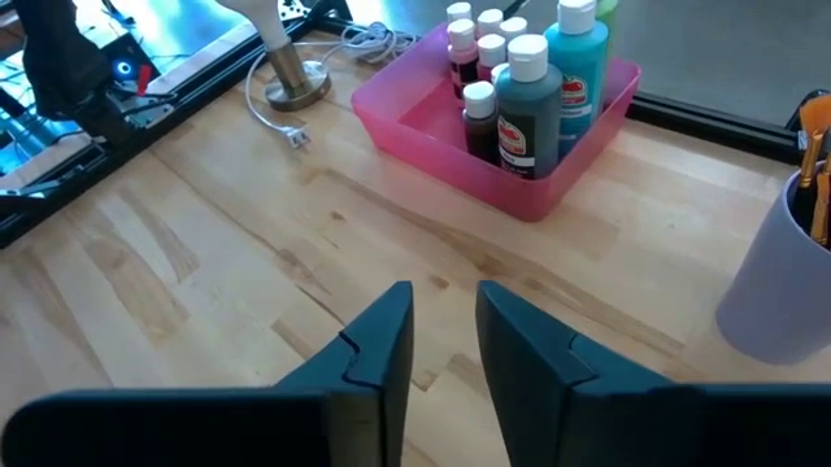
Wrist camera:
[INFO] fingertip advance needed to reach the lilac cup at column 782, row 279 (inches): 4.4
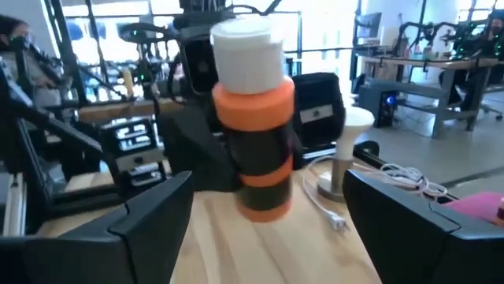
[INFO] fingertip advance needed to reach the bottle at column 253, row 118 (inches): 0.3
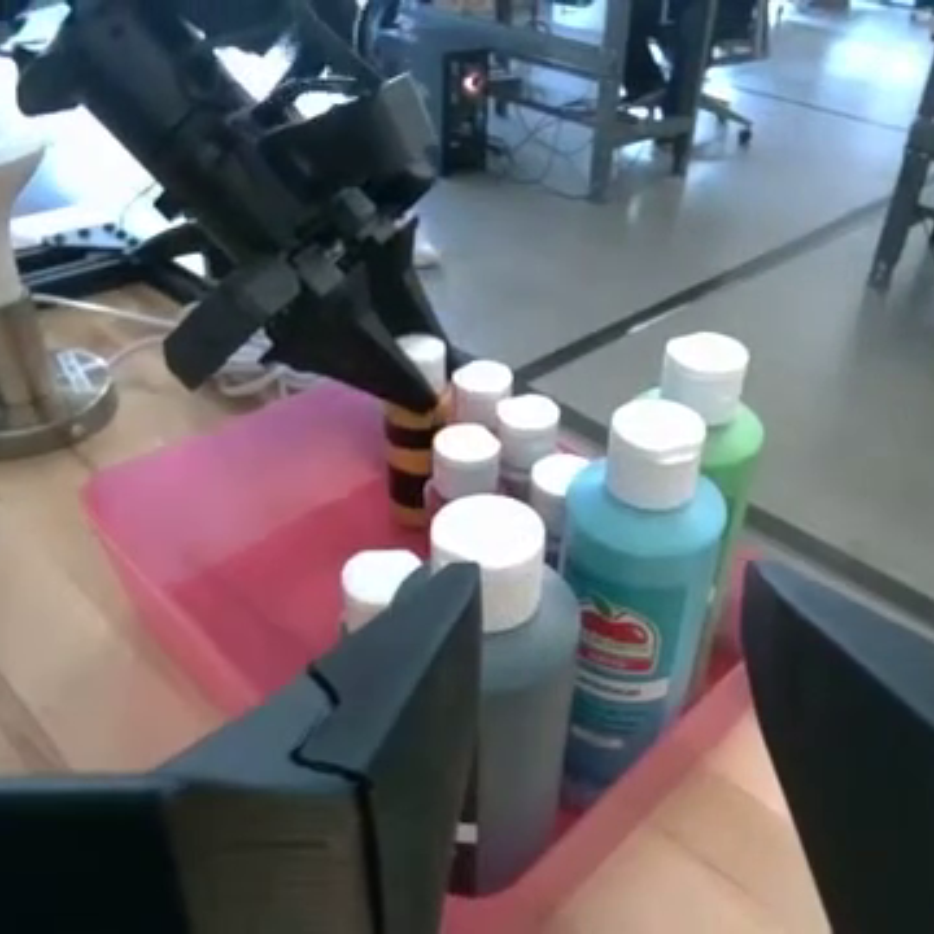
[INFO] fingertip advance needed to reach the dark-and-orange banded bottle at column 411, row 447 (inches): 11.8
